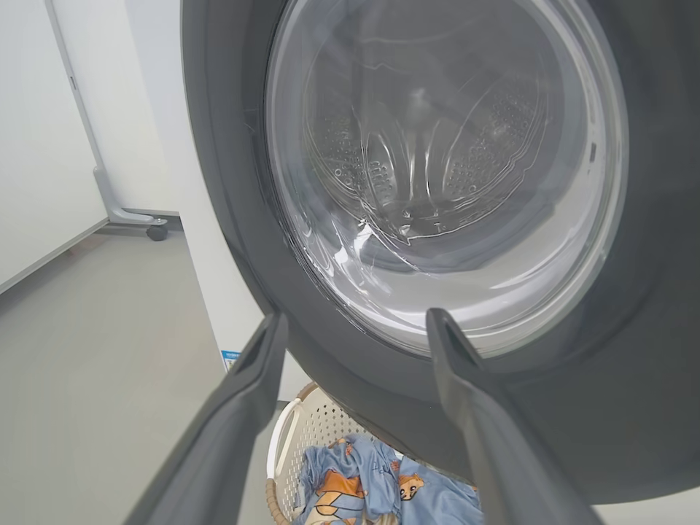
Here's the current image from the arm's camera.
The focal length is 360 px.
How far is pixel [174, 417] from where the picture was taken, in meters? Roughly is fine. 0.62 m.
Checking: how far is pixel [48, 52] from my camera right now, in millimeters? 880 mm.
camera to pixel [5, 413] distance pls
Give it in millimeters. 610 mm.
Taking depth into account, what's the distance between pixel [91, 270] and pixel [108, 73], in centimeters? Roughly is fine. 53 cm.
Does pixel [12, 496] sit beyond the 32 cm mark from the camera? Yes.
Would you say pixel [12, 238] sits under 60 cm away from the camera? No.
